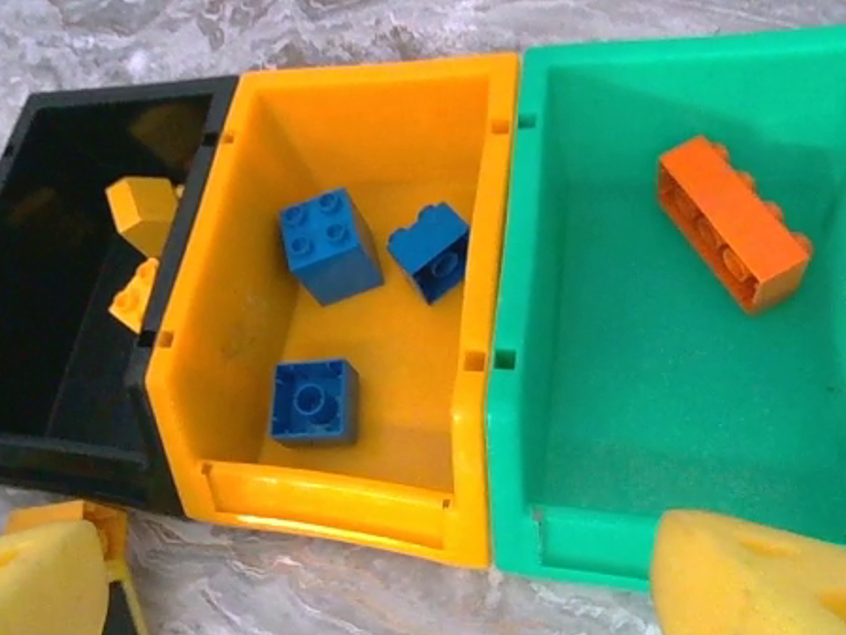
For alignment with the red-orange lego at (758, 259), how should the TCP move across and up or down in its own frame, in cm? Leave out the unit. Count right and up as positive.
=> (13.6, -3.3)
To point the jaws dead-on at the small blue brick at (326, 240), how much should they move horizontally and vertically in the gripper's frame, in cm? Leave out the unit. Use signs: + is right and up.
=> (-1.8, -4.6)
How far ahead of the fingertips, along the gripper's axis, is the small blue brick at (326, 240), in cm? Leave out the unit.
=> 21.4
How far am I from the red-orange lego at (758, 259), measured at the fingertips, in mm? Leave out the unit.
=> 216
